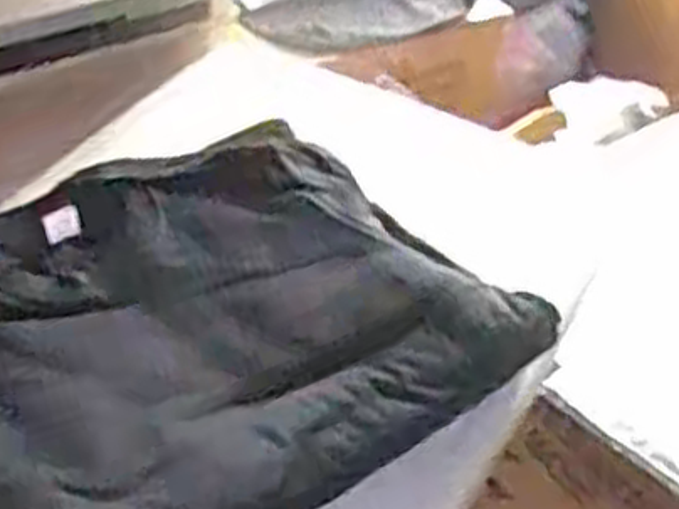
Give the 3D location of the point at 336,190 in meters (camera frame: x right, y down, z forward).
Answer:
(-0.003, -0.055, 1.015)

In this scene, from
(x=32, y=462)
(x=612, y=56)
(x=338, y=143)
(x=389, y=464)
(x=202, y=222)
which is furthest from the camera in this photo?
(x=612, y=56)

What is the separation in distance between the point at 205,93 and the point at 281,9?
32.6 cm

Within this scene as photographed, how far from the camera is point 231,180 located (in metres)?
1.020

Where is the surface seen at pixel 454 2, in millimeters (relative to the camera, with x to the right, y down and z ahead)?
(166, -366, 1738)

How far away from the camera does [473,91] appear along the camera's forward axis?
171.0 centimetres

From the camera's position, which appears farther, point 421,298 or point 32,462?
point 421,298

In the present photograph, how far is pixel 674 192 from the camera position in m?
1.516

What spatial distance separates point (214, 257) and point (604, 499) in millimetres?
707

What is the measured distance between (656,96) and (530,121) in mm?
215

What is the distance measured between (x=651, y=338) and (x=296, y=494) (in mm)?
617

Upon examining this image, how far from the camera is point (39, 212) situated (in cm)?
94.3

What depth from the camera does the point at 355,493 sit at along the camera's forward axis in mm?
823

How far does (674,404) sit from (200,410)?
0.588 m

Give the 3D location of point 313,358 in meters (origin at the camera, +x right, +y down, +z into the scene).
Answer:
(-0.020, 0.078, 0.876)

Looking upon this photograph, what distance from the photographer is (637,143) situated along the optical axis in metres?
1.608

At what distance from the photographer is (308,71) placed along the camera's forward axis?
1.441 meters

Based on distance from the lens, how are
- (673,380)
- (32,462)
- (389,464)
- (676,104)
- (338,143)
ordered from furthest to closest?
(676,104) → (338,143) → (673,380) → (389,464) → (32,462)

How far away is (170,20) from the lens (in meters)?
1.237

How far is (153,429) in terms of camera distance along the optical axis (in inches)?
31.66

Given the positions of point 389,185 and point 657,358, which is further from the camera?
point 389,185

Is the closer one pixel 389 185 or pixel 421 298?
pixel 421 298

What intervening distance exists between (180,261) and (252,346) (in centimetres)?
11.2
